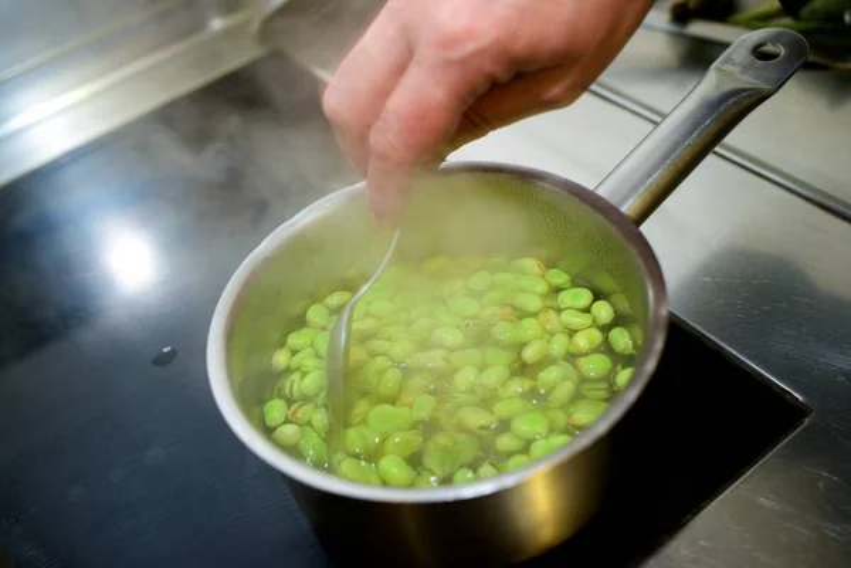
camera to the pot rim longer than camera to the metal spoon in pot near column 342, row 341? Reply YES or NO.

NO

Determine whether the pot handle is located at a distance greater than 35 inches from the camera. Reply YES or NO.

NO

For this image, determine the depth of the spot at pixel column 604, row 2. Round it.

About 19 inches

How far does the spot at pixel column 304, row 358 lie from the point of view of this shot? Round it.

About 21 inches

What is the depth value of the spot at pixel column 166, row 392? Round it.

About 24 inches

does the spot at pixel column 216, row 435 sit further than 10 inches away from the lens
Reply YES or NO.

YES

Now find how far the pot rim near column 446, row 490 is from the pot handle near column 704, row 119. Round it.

About 8 inches

